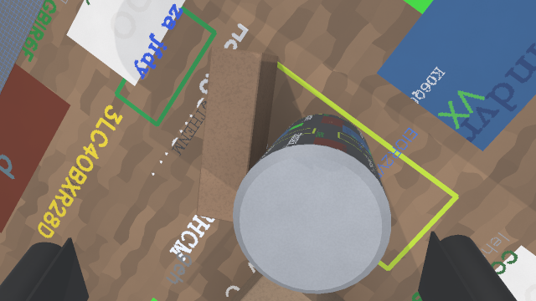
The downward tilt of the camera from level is 74°.
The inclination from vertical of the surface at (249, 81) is 90°.
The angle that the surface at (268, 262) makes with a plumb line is 90°.
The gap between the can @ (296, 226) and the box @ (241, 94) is 7 millimeters.
